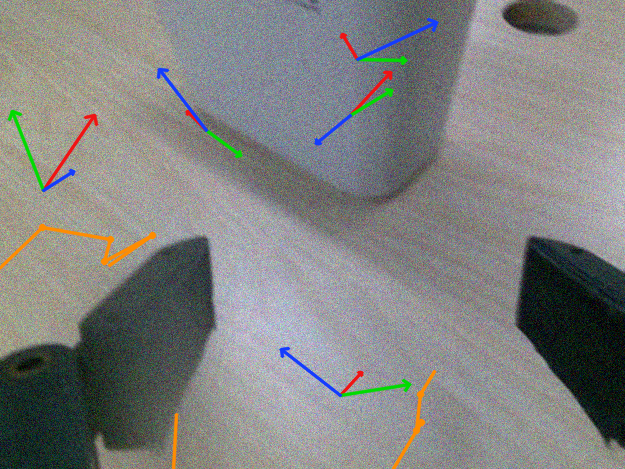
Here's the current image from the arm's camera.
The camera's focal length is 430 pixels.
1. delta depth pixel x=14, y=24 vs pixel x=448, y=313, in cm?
Roughly 18.3 cm.
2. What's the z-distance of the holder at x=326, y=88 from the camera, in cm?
Roughly 15.6 cm.
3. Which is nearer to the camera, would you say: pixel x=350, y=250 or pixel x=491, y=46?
Pixel x=350, y=250.
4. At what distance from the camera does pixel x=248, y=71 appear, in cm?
Roughly 18.5 cm.
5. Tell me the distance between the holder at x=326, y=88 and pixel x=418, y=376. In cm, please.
Roughly 11.0 cm.
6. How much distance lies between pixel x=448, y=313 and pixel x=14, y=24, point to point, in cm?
Roughly 39.9 cm.
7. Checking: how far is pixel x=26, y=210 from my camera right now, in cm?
Roughly 22.1 cm.
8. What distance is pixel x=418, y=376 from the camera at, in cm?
Roughly 15.2 cm.
